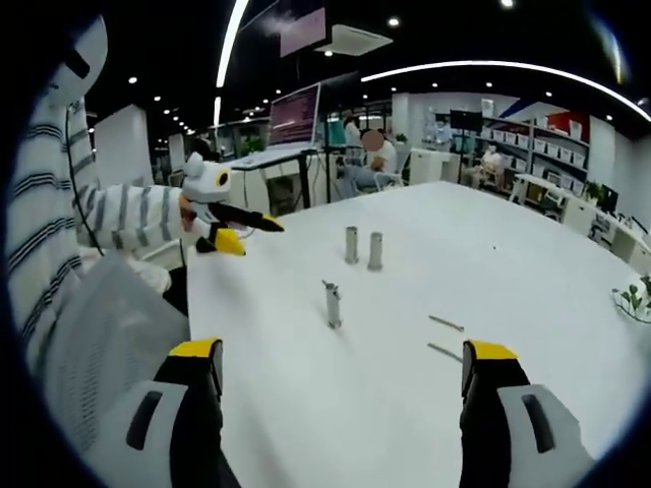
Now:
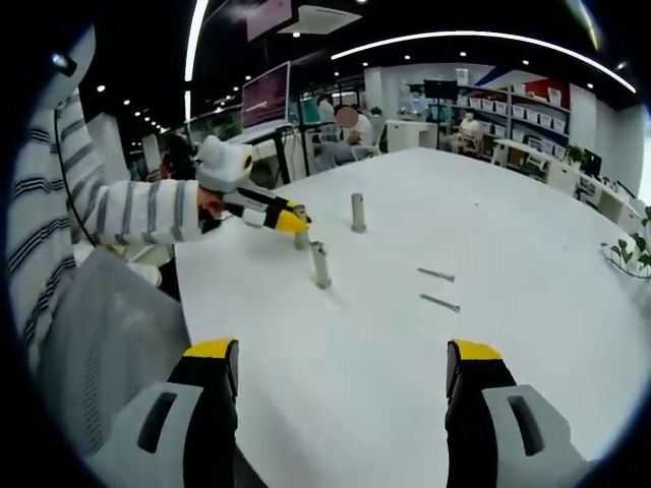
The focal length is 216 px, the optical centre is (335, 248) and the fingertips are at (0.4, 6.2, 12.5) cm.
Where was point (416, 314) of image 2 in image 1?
[423, 364]
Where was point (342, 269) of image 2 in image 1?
[353, 310]
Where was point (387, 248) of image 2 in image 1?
[400, 291]
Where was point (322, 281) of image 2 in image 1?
[333, 321]
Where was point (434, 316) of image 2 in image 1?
[441, 366]
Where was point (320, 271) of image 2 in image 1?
[332, 313]
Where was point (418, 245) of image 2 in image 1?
[432, 290]
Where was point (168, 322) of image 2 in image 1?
[172, 332]
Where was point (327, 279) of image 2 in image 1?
[337, 320]
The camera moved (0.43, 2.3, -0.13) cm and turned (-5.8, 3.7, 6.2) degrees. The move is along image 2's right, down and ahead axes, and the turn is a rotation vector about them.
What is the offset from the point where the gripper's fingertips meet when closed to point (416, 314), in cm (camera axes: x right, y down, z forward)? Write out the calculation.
Same point in image 1: (423, 364)
Lens distortion: too large to triangulate
Estimated depth ≈ 21.9 cm
Right of the camera ≈ 9.0 cm
Down from the camera ≈ 7.3 cm
From the fingertips = (right, down, depth) - fingertips = (9.0, 7.3, 21.9) - (0.4, 6.2, 12.5) = (8.6, 1.1, 9.4) cm
If I closed now, would that point be between the fingertips? no
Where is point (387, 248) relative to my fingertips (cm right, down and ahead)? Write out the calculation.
Same point in image 1: (400, 291)
Lens distortion: too large to triangulate
Estimated depth ≈ 32.2 cm
Right of the camera = (x - centre x) · depth / focal length = (387 - 335) · 32.2 / 216 = 7.8 cm
Down from the camera = (y - centre y) · depth / focal length = (248 - 248) · 32.2 / 216 = 0.0 cm
From the fingertips = (right, down, depth) - fingertips = (7.8, 0.0, 32.2) - (0.4, 6.2, 12.5) = (7.4, -6.2, 19.7) cm
If I closed now, would that point be between the fingertips? no
